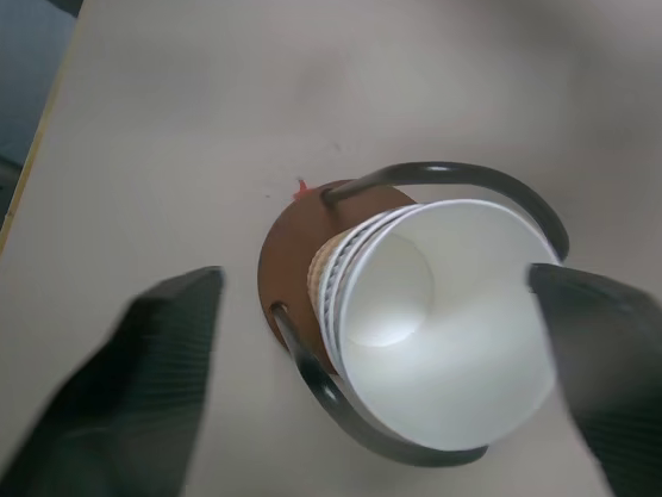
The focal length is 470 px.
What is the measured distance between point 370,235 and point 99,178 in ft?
0.528

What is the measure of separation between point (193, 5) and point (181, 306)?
0.699 feet

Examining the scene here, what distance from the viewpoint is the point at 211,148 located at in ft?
0.799

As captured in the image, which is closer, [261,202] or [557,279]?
[557,279]

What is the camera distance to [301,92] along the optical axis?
0.251 meters

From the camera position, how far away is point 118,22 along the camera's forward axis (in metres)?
0.231

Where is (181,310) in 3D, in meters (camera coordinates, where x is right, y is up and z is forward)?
(-0.024, -0.010, 0.077)

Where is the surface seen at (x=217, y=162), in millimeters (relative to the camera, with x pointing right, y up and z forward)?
(-59, 45, 244)

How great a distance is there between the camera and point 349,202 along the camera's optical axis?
25.6 cm

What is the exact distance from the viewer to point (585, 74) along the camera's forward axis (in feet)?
0.939

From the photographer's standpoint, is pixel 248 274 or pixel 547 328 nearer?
pixel 547 328

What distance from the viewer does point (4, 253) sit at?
0.759ft

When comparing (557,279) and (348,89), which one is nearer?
(557,279)

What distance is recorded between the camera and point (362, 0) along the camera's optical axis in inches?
10.02

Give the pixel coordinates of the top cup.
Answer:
(433, 322)

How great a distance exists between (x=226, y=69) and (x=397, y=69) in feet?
0.307

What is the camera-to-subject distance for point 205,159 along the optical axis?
0.243m
